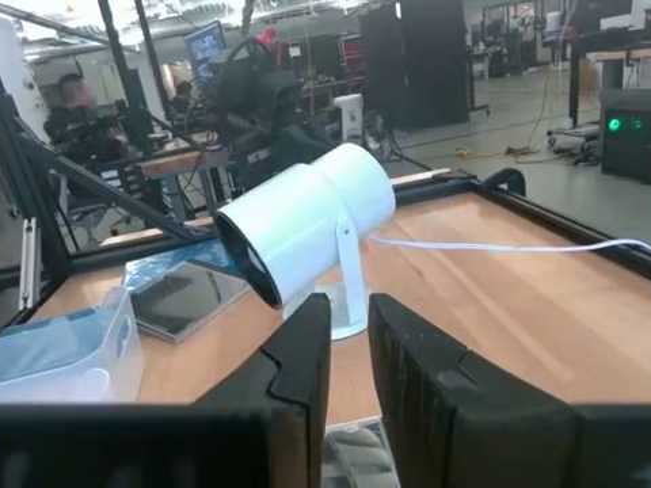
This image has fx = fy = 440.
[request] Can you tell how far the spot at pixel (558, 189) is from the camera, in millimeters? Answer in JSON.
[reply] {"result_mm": 3344}
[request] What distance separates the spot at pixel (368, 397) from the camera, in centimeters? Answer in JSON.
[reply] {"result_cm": 34.8}
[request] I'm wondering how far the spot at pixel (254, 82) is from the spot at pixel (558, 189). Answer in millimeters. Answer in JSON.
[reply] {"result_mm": 3334}
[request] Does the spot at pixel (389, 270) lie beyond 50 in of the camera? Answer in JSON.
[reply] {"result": false}
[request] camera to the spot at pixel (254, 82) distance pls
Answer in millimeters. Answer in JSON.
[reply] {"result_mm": 570}
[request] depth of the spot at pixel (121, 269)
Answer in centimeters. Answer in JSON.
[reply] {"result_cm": 74.2}
